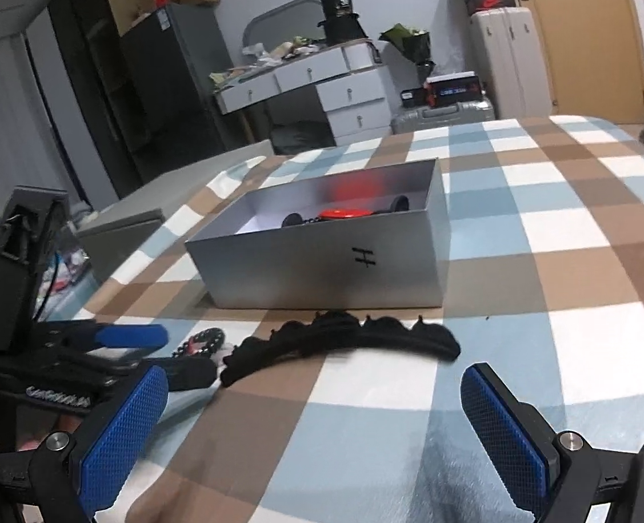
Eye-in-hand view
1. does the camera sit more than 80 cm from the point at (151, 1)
Yes.
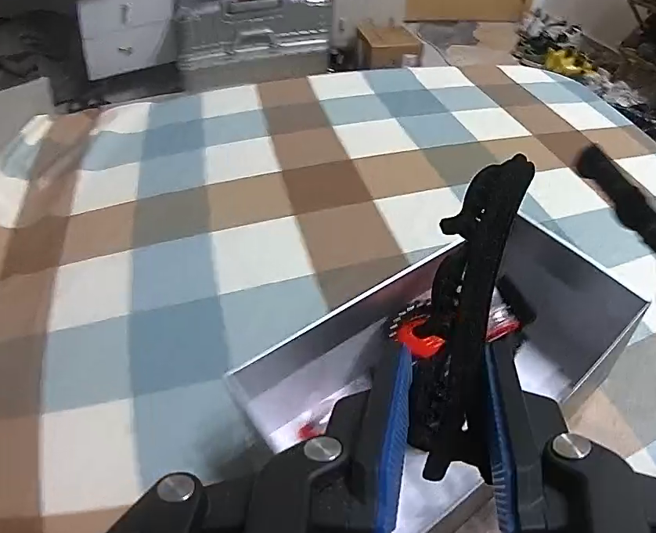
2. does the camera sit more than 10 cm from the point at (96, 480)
Yes.
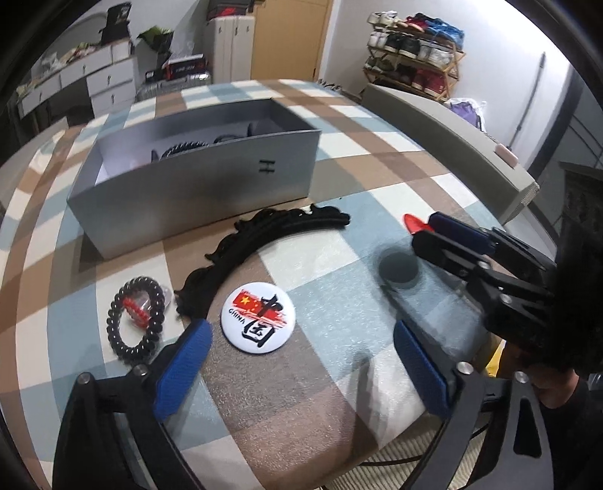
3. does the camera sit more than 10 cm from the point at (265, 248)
Yes.
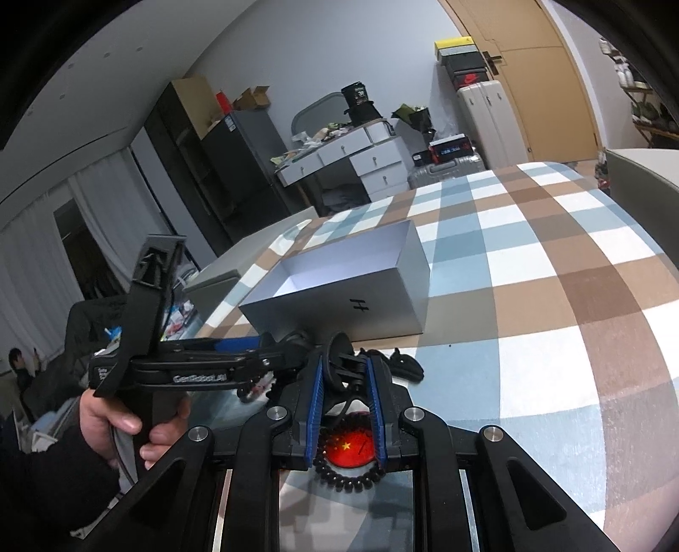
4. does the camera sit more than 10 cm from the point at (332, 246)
Yes.
